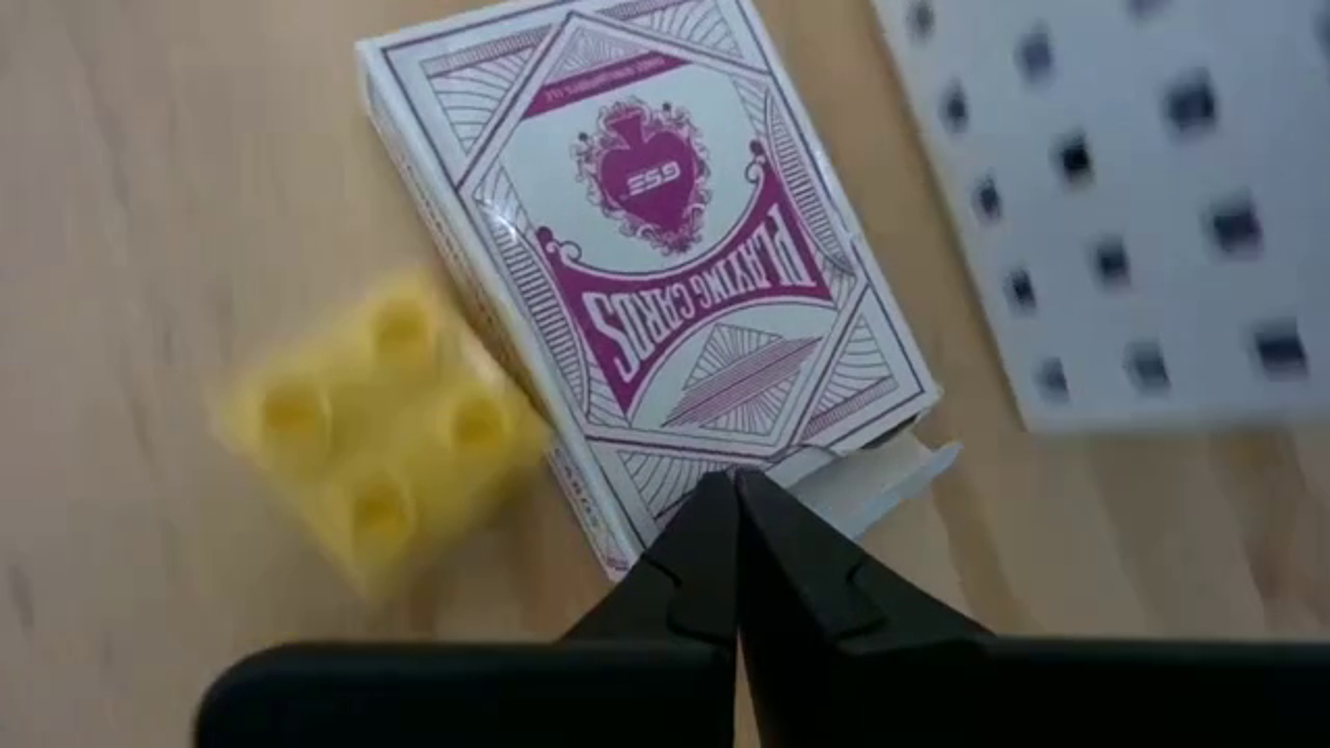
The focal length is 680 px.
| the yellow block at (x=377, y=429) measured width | 0.032 meters |
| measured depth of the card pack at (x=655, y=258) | 0.106 meters |
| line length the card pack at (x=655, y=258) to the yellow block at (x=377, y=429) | 0.048 meters |
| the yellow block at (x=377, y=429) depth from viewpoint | 0.086 meters |
